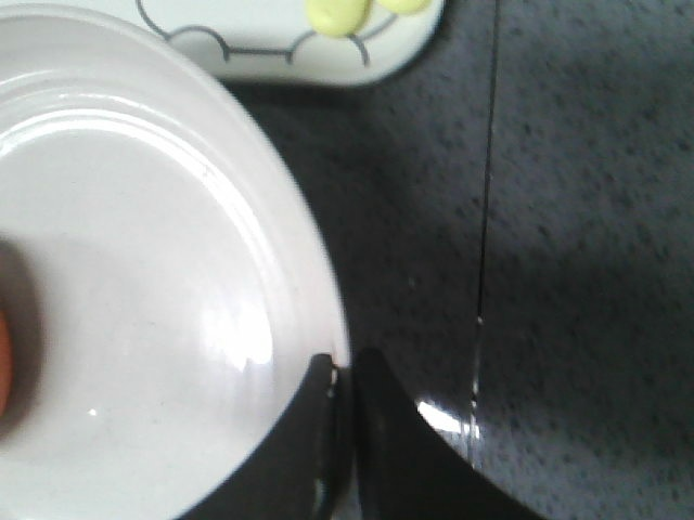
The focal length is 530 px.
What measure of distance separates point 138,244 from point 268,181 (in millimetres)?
47

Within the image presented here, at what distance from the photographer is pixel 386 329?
0.198 m

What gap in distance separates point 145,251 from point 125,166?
27mm

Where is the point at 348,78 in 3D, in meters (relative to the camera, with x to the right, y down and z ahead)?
(0.002, -0.062, 0.195)

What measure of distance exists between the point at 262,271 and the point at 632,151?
130 mm

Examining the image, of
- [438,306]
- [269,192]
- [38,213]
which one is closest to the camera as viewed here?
[269,192]

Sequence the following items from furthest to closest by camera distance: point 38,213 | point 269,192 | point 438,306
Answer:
point 438,306 > point 38,213 > point 269,192

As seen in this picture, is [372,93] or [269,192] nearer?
[269,192]

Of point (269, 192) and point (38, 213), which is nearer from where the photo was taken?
point (269, 192)

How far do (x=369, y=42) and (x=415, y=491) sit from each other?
0.168 metres

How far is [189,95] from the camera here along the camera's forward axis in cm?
14.8

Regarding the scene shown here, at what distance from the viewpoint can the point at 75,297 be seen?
0.170 metres

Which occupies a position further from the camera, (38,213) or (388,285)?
(388,285)

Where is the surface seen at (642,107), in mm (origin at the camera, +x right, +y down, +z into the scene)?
(100, -47, 181)

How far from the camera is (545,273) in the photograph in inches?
7.31

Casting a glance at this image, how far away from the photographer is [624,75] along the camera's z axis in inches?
7.20

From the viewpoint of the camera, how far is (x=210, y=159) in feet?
0.510

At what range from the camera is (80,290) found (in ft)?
0.557

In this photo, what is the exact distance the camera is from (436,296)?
0.638 ft

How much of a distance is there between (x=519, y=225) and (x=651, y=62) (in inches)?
2.71

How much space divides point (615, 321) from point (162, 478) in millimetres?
153

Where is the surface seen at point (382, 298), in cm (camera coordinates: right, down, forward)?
(1.4, 1.9, 19.9)

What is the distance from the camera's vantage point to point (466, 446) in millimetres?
189
